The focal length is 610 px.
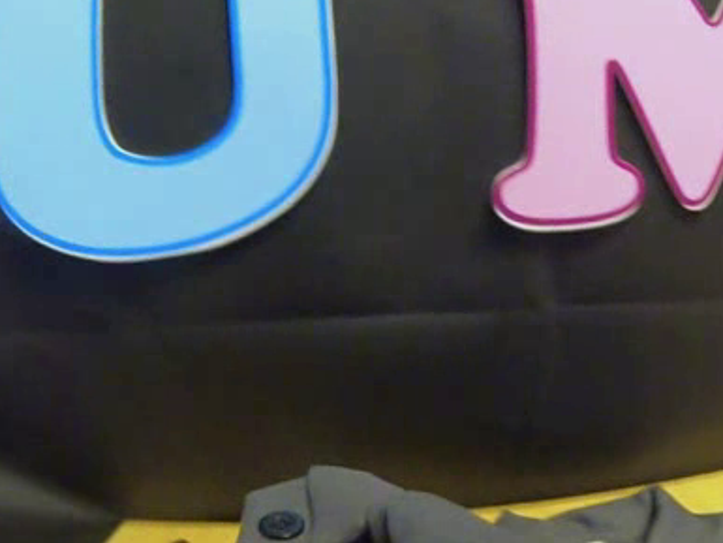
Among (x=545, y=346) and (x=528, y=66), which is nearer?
(x=528, y=66)

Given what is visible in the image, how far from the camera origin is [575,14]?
38.8cm

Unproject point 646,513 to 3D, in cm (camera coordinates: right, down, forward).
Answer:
(26.1, 25.7, 47.2)

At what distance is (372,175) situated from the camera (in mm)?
425

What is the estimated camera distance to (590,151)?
0.41 metres

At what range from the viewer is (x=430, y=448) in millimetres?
506

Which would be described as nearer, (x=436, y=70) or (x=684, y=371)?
(x=436, y=70)

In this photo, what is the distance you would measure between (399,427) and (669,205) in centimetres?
30.6

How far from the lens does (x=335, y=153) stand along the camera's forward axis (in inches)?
16.57

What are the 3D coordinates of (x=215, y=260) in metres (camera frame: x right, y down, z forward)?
(-0.111, -0.011, 0.446)

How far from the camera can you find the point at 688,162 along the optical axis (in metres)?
0.41

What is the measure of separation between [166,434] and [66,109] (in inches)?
13.04

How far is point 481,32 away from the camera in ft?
1.31

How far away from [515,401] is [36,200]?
437 millimetres

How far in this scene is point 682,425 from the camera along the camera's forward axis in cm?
48.4

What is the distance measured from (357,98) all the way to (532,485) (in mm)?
417

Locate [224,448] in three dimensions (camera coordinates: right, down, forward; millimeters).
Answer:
(-131, 180, 524)

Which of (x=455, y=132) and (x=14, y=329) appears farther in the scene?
(x=14, y=329)

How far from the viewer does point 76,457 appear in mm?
543

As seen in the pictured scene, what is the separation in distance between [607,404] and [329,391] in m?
0.24

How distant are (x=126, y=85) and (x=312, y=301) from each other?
0.24m
